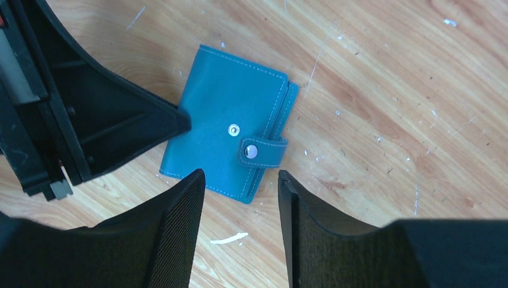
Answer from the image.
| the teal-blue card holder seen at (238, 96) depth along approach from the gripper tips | 6.8 centimetres |
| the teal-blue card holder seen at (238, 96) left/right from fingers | 0.4 centimetres left |
